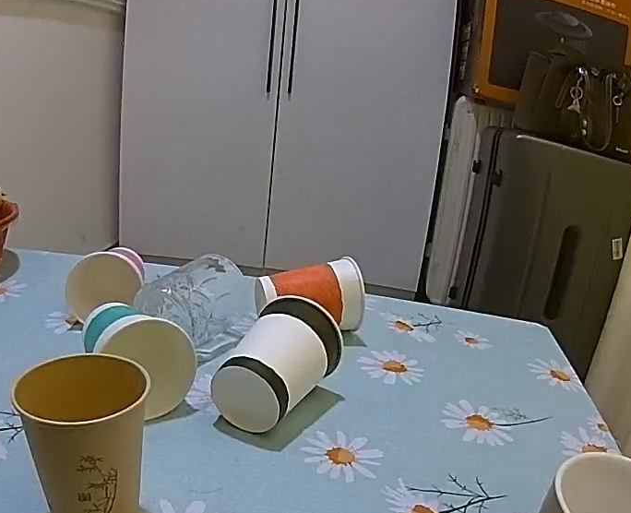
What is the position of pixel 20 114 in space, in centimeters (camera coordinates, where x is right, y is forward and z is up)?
(-69.7, 123.4, 38.3)

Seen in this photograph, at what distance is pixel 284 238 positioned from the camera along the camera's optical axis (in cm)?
183.5

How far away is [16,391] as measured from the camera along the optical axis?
0.242 metres

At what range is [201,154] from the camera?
1.776m

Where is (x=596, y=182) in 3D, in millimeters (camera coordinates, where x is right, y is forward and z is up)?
(641, 1183, 199)

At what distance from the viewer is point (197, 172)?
1.795m

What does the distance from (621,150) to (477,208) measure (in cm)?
41.0

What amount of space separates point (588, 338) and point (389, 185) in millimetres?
763

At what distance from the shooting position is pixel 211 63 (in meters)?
1.692

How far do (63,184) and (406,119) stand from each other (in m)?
1.025

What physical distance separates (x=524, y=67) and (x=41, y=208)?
4.322 feet

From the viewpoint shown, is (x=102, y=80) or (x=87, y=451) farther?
(x=102, y=80)

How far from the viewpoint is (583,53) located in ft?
4.292

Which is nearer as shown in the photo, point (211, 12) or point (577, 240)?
point (577, 240)

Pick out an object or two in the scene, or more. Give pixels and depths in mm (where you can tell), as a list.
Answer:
- teal-sleeved cup (141,348)
- black-banded white cup (277,365): 372 mm
- clear glass (193,310)
- brown paper cup (85,449): 232 mm
- pink cup (106,279): 493 mm
- orange cup (318,289)

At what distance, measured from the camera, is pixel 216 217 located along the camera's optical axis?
1.834 meters

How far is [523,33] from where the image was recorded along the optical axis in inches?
52.21

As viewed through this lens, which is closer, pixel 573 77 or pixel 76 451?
pixel 76 451
